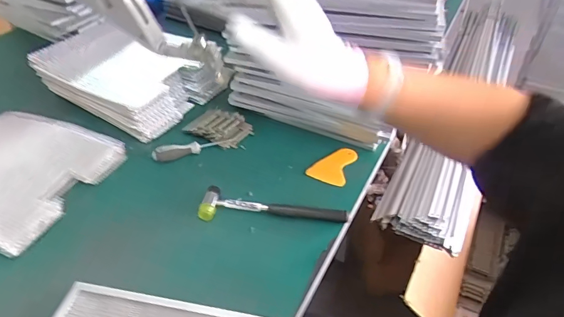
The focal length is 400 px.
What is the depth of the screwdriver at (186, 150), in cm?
79.5
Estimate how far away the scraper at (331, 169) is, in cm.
76.7
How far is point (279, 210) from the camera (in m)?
0.671
